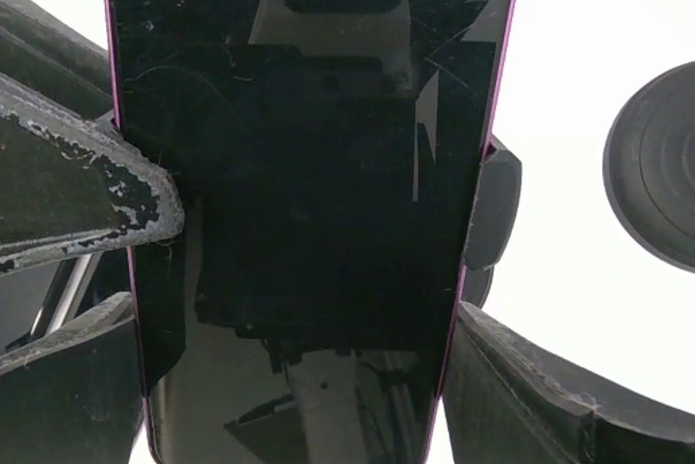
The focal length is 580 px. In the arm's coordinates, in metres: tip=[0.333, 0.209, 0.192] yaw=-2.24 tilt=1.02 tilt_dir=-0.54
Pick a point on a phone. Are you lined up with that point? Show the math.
Phone: at (309, 31)
Going straight down, the gripper lands at: (293, 307)
Error right in the image ≈ 0.014 m
Error up in the image ≈ 0.048 m
Image right, in the arm's axes = (cos(yaw), sin(yaw)) = (cos(-2.24), sin(-2.24)) = (-0.620, -0.784)
Image up, in the arm's axes = (-sin(yaw), cos(yaw)) = (0.784, -0.620)
Move = error right · image right + error up · image up = 0.014 · (-0.620, -0.784) + 0.048 · (0.784, -0.620) = (0.029, -0.041) m
Goal = tip + move = (0.333, 0.209) + (0.029, -0.041) = (0.362, 0.168) m
Length of the move = √(0.029² + (-0.041)²) = 0.050 m
Lined up (within 0.02 m)? 0.050 ≥ 0.02, so no
